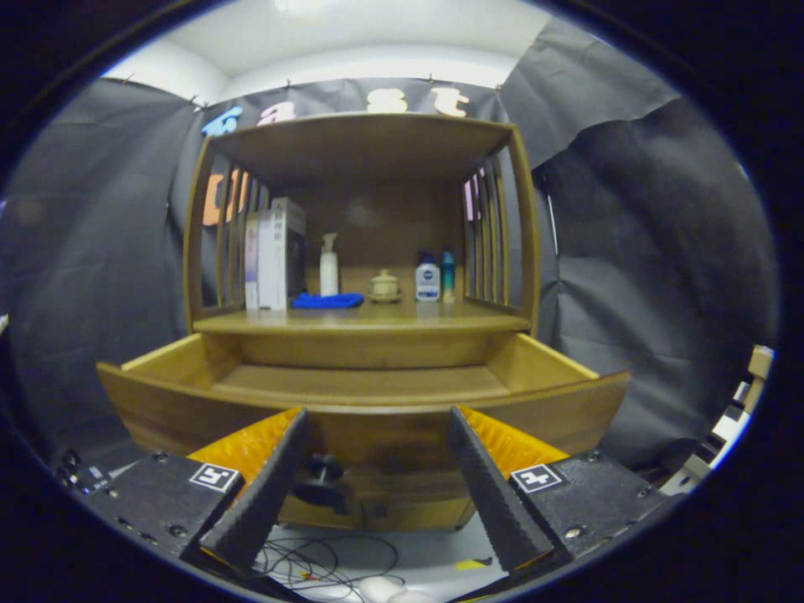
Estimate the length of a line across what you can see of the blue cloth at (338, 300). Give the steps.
Physical span ≈ 14.8 cm
Opposite edges: (295, 300), (363, 300)
Apparent span = 363 − 295 = 68 px
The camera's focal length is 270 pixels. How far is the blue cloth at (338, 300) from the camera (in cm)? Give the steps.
Depth = focal length × physical span ÷ apparent span = 270 × 14.8 ÷ 68 = 58.8 cm
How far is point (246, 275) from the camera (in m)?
0.538
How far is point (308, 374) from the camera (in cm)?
45.7
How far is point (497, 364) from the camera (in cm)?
42.2
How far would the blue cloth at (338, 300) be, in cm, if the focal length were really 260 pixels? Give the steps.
Depth = focal length × physical span ÷ apparent span = 260 × 14.8 ÷ 68 = 56.6 cm
